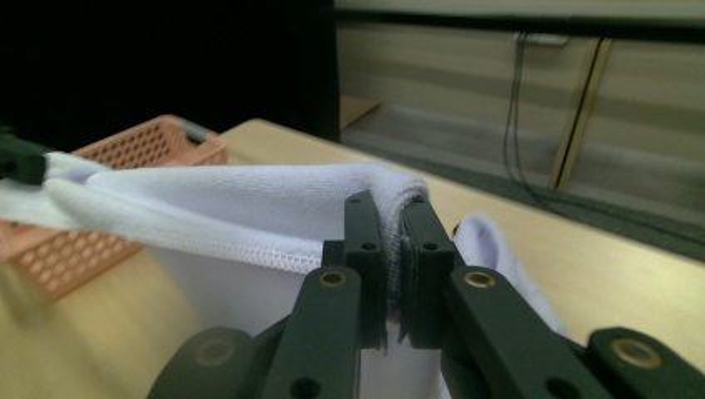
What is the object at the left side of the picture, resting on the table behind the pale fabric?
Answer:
It is a pinkish-orange basket with a perforated pattern of holes.
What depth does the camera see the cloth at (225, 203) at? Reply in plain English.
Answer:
About 13.9 centimetres from the camera.
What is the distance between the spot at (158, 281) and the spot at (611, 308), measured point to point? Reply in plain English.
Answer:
49.4 centimetres or so.
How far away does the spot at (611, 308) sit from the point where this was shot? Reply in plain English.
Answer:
34.7 centimetres from the camera.
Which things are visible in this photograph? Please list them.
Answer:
Gripper, white cloth, basket, table, cables, dark panel
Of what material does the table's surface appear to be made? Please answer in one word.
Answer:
Wood
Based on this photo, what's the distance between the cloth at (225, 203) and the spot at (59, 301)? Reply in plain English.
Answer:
Close to 43.4 centimetres.
